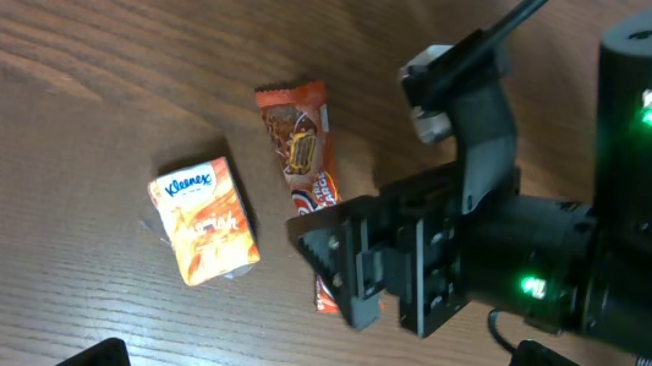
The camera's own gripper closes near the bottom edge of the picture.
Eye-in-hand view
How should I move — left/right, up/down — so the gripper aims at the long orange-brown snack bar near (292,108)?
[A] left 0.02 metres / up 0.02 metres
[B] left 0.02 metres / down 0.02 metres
A
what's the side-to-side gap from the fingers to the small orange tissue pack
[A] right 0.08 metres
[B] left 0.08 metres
B
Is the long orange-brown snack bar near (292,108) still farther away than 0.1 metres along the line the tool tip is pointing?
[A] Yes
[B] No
A
